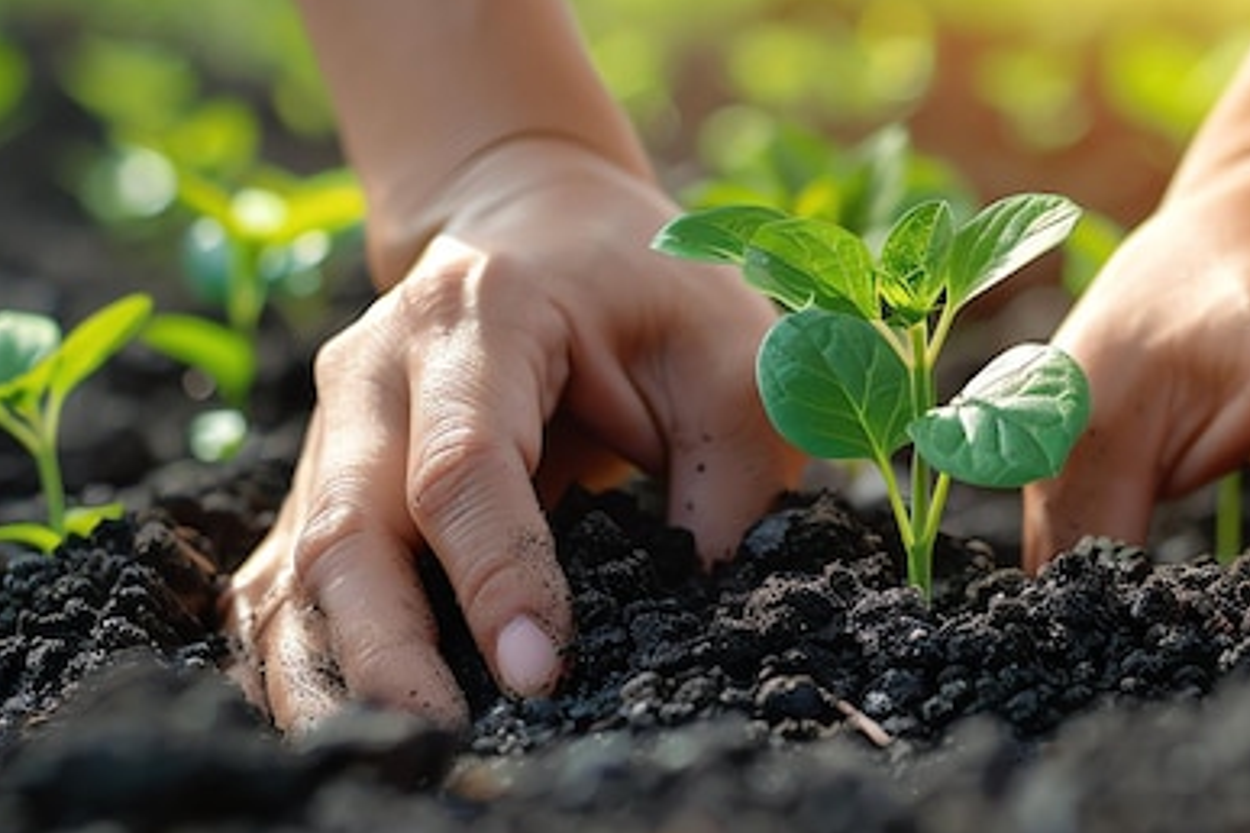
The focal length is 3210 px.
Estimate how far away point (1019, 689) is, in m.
0.579
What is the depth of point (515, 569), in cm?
59.1
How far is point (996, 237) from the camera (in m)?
0.604
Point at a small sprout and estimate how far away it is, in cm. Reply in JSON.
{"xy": [899, 347], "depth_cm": 63.4}
